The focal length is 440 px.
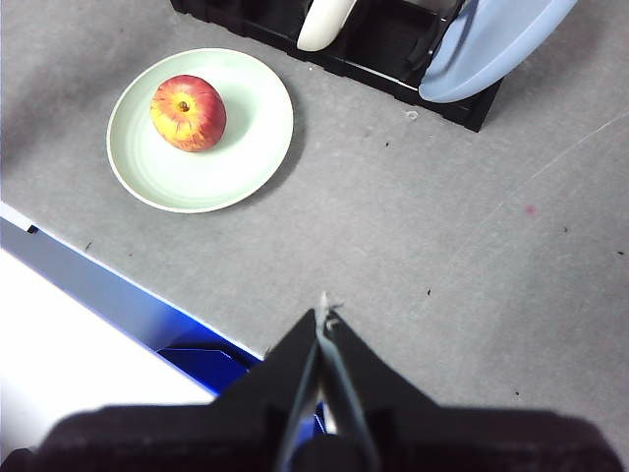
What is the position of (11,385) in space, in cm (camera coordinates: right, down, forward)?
(-29.3, 14.3, 41.7)

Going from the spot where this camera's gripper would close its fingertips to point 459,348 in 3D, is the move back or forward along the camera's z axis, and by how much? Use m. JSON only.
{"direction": "forward", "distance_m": 0.272}

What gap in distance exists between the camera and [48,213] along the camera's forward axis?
1.554 feet

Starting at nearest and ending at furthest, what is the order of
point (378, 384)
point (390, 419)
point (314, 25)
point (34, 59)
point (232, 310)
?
point (390, 419) < point (378, 384) < point (314, 25) < point (232, 310) < point (34, 59)

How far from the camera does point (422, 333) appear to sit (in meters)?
0.413

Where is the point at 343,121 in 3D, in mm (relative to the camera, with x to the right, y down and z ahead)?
(23, -126, 492)

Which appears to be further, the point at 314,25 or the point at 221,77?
the point at 221,77

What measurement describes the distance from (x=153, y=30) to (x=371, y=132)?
0.303 m

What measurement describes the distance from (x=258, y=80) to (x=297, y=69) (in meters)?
0.051

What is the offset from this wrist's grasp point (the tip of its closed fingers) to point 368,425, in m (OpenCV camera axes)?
(0.008, 0.005, -0.062)

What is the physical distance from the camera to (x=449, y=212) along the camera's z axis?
0.449 metres

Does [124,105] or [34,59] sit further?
[34,59]

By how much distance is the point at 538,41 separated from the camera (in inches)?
13.13

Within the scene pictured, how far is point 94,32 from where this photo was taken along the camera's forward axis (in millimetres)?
552

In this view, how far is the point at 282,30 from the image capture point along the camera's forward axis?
0.531 metres

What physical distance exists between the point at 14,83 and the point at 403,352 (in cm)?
54.7

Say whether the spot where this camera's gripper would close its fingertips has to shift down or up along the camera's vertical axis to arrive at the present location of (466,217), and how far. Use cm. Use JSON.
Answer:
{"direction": "up", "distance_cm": 4.3}

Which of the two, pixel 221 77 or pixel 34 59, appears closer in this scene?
pixel 221 77

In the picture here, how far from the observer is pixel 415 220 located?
0.449 meters

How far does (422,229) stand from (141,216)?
29.2cm

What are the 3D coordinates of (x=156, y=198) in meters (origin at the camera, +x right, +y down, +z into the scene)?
(-0.171, -0.038, 0.458)

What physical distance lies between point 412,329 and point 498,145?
21.8cm

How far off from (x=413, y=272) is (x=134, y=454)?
0.395m

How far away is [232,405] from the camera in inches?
2.94

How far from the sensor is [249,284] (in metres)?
0.438

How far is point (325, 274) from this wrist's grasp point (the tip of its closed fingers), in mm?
303

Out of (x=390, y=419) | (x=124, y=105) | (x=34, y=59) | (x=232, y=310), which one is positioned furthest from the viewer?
(x=34, y=59)
